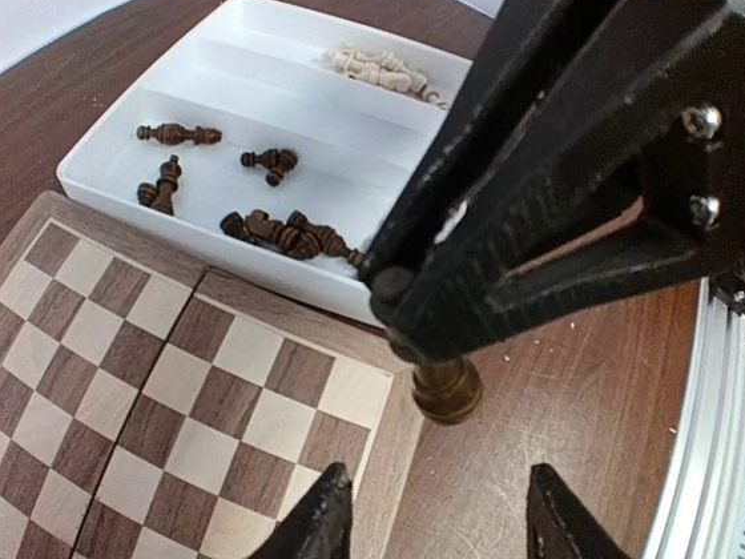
Euclidean distance to the white tray at pixel <266, 68> from fingertips (inches)	14
Euclidean distance to the metal rail at pixel <731, 426> from fingertips (inches)	14
